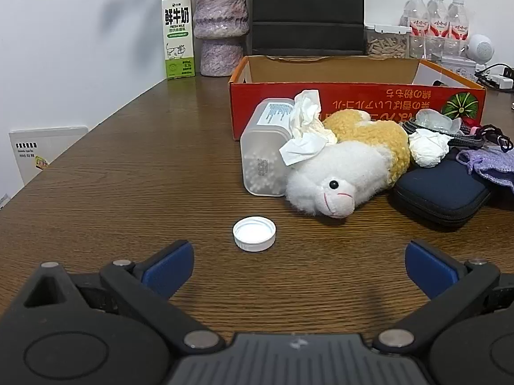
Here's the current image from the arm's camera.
Input: If a tape measure were stretched from the crumpled paper ball to the white cap @ (255,233), which way would it unroll in the image, right or left?
A. left B. right
Output: A. left
Input: Treating the image as a 2D array with row 0 at the bottom, is the crumpled paper ball in a lower-numbered row than the white cap @ (255,233)?
A. yes B. no
Output: B. no
Input: If this photo were flipped upside down, would the white cap @ (255,233) appear below the plush sheep?
A. yes B. no
Output: B. no
Input: To shift a digital zoom from framing the plush sheep to framing the white cap @ (255,233), which horizontal direction must the view pan in the image, right or left?
A. right B. left
Output: B. left
